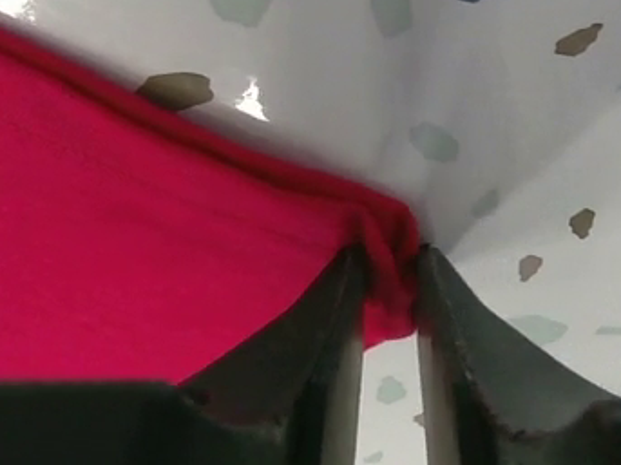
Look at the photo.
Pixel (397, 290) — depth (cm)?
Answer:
Around 15.2 cm
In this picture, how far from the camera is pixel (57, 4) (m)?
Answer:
Around 0.109 m
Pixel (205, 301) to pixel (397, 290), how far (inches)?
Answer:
Around 1.6 in
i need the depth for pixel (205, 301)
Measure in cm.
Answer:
Around 16.0 cm
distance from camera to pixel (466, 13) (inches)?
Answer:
Around 4.2 in
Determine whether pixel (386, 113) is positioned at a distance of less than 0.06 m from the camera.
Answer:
No
